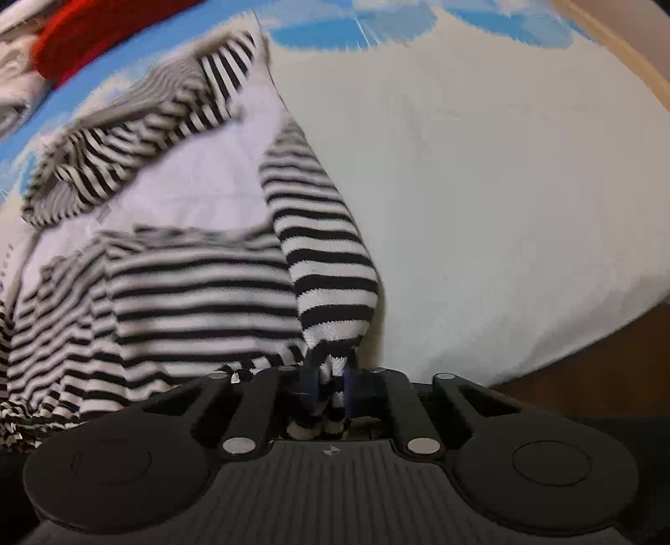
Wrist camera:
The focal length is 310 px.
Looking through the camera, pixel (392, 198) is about 0.23 meters away.
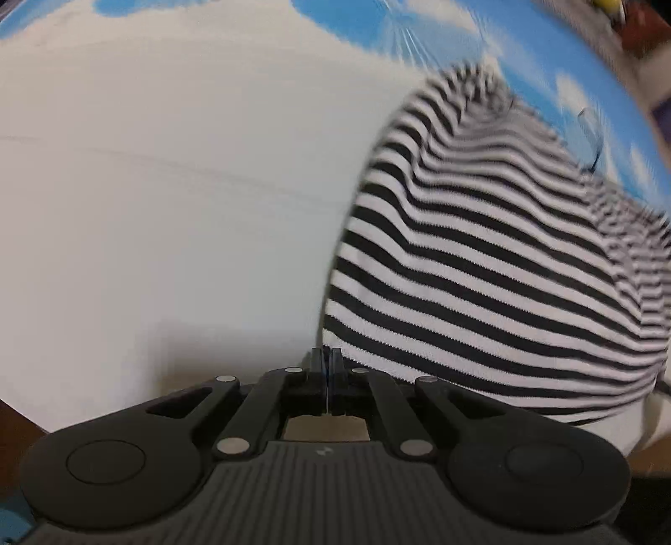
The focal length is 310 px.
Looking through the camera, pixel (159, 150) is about 0.19 meters away.
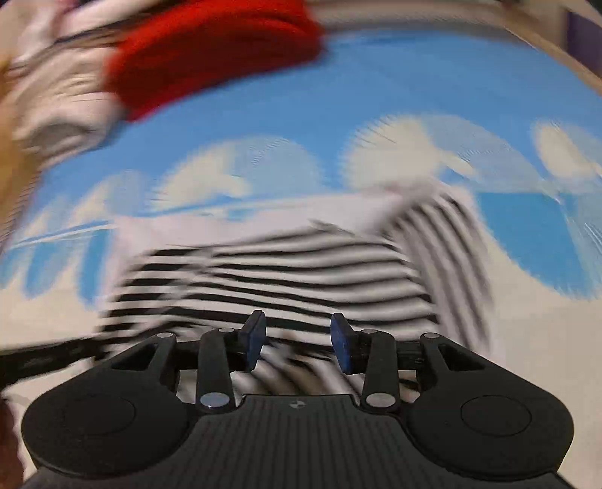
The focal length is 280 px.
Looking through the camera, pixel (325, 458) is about 0.04 meters away.
